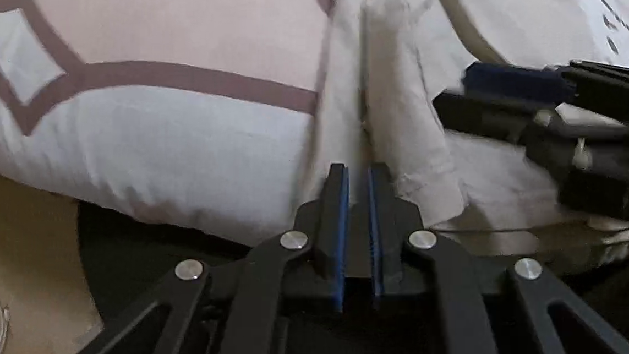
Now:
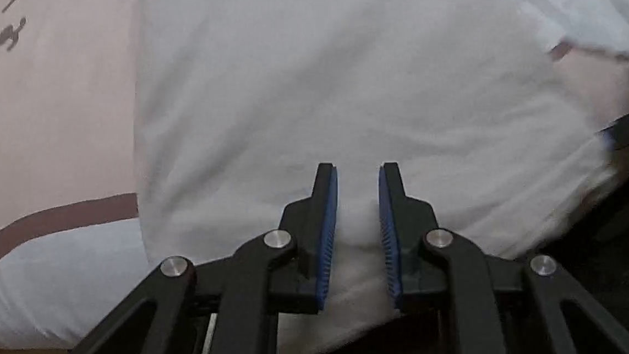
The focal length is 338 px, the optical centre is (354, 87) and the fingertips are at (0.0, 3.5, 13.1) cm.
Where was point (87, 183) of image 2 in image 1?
[244, 59]
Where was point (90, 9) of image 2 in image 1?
out of view
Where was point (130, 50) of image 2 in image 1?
out of view
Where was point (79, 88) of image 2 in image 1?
out of view
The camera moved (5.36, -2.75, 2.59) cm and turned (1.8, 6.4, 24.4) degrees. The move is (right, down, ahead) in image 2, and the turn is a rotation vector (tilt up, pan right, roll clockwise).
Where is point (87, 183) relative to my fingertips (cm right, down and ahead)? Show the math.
Match in image 1: (244, 59)
Lens distortion: too large to triangulate
Depth ≈ 11.6 cm
Right of the camera ≈ -12.4 cm
Down from the camera ≈ 4.4 cm
Offset = (right, down, depth) - fingertips = (-12.4, 4.4, 11.6) - (0.0, 3.5, 13.1) = (-12.4, 0.9, -1.5) cm
Between the fingers? no
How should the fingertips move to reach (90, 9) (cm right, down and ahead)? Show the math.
Match in image 1: out of view, so can't triangulate
Depth ≈ 18.7 cm
Right of the camera ≈ -19.4 cm
Down from the camera ≈ -5.7 cm
Offset = (right, down, depth) - fingertips = (-19.4, -5.7, 18.7) - (0.0, 3.5, 13.1) = (-19.4, -9.2, 5.6) cm
Between the fingers? no
